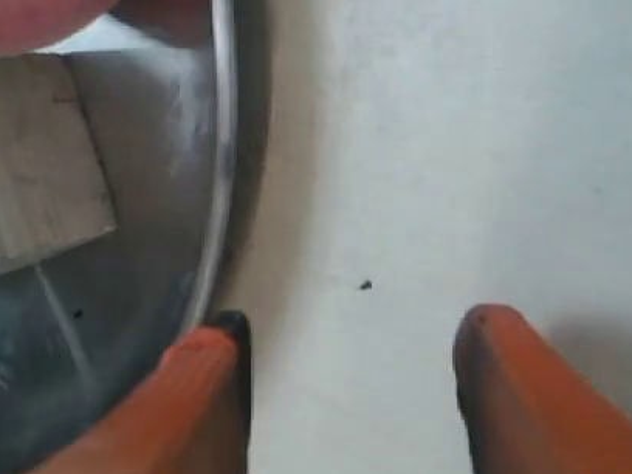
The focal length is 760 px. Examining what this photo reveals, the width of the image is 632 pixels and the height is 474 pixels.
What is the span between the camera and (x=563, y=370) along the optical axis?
9.8cm

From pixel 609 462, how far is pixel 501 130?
74 mm

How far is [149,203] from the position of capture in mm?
204

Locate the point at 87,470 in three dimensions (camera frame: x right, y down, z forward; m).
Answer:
(-0.021, 0.022, 0.077)

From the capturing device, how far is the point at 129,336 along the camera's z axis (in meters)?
0.217

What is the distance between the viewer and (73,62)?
0.696ft

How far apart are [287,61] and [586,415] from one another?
106mm

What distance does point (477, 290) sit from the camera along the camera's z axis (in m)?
0.148

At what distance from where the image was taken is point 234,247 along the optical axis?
18.8 cm

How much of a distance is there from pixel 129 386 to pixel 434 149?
0.114 m

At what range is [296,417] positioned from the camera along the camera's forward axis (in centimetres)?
18.6

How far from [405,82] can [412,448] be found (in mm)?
77

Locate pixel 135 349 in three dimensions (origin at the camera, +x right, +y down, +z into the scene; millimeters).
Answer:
(-48, 30, 214)

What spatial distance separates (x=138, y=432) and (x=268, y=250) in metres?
0.099

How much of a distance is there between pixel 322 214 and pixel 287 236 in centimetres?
1.2

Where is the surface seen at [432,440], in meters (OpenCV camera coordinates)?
(0.024, 0.042, 0.162)

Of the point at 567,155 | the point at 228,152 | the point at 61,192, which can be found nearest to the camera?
the point at 567,155

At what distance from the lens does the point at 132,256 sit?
0.212 metres

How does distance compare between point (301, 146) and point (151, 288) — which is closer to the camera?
point (301, 146)

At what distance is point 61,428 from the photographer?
0.772 feet

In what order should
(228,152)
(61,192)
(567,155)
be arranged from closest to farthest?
1. (567,155)
2. (228,152)
3. (61,192)

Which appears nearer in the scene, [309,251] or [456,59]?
[456,59]
